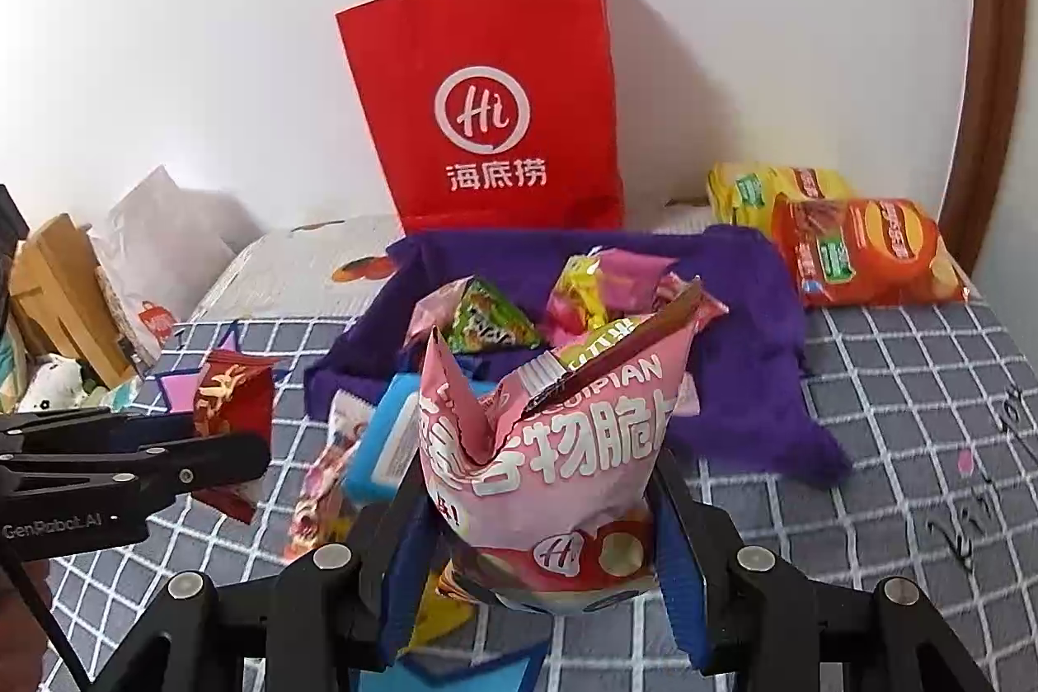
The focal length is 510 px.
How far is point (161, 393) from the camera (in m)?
0.414
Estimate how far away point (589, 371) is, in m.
0.093
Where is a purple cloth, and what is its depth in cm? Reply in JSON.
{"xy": [751, 423], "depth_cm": 28.1}
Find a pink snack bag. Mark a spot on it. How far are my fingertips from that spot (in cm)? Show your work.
Where the fingertips would meet: at (548, 470), depth ≈ 12.9 cm
Pink snack bag: at (536, 471), depth ≈ 8.4 cm
Forward = object depth − fingertip depth = 8.4 − 12.9 = -4.5 cm
Right of the fingertips ≈ -0.3 cm
Down from the fingertips ≈ -1.3 cm
Distance = √(forward² + right² + down²) = √((-4.5)² + (-0.3)² + (-1.3)²) = 4.7 cm
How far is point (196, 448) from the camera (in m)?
0.140
